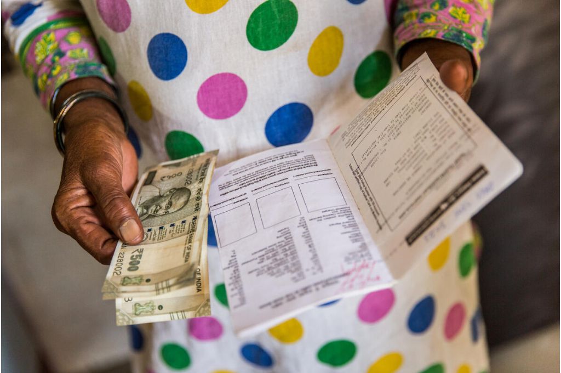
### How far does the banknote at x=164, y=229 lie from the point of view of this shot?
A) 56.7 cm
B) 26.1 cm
A) 56.7 cm

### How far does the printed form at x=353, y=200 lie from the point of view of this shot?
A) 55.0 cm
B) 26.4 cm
A) 55.0 cm

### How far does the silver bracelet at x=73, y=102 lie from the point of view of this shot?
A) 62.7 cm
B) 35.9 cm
A) 62.7 cm

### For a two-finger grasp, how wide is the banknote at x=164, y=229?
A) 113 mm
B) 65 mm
B) 65 mm

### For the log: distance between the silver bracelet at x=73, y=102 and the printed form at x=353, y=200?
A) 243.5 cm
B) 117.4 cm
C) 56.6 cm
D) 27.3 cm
D) 27.3 cm

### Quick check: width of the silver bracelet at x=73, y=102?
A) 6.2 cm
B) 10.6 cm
A) 6.2 cm

